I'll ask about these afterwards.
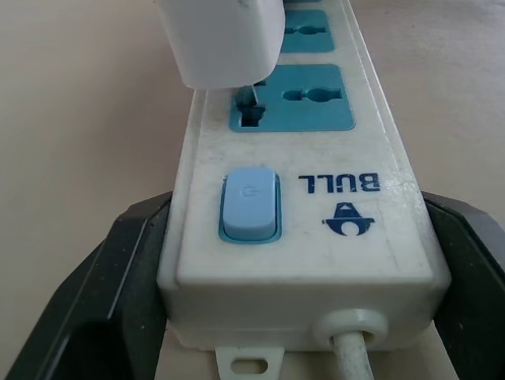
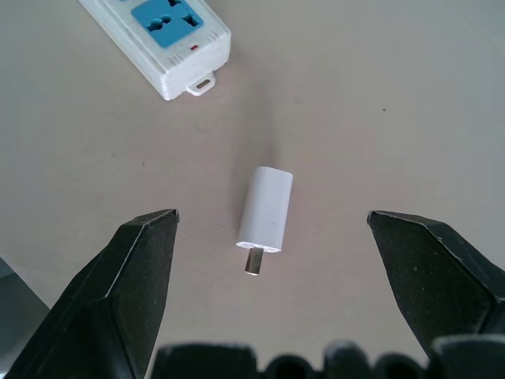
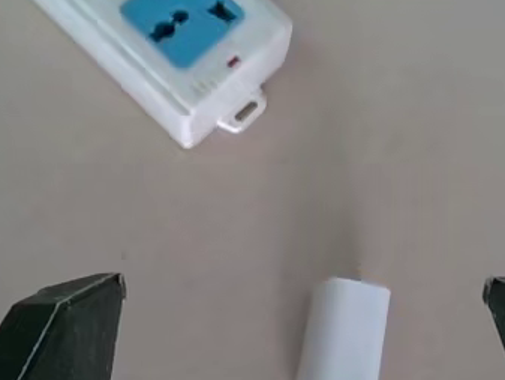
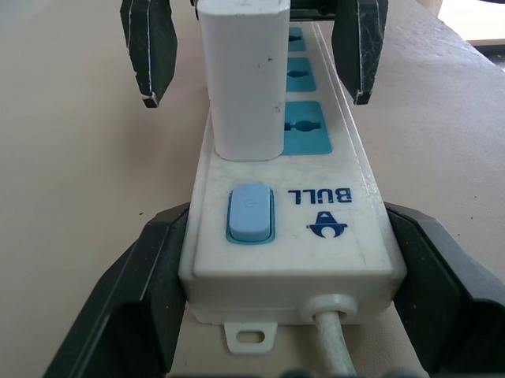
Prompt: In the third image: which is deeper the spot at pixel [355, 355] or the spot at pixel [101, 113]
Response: spot at pixel [101, 113]

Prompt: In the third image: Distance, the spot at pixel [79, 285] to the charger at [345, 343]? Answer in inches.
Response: 5.6

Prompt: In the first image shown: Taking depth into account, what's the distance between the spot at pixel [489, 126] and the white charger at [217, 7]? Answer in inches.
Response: 5.2

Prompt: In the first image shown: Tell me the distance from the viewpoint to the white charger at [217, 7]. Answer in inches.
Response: 3.1

